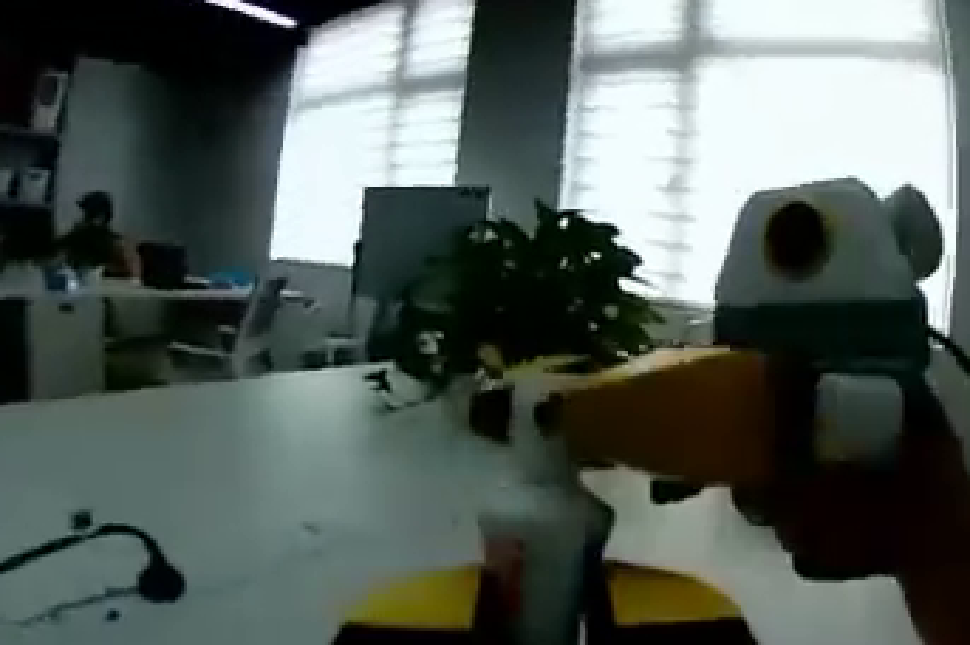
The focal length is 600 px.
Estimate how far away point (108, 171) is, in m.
3.995
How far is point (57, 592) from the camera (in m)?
0.299
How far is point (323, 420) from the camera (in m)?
0.869
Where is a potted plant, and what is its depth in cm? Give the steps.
Location: (510, 298)
Edges: (396, 322), (634, 272)
Span in pixels = √((634 − 396)² + (322 − 272)²) = 243 px
True span ≈ 39.7 cm
Depth = focal length × true span / span in pixels = 600 × 39.7 / 243 = 98.0 cm
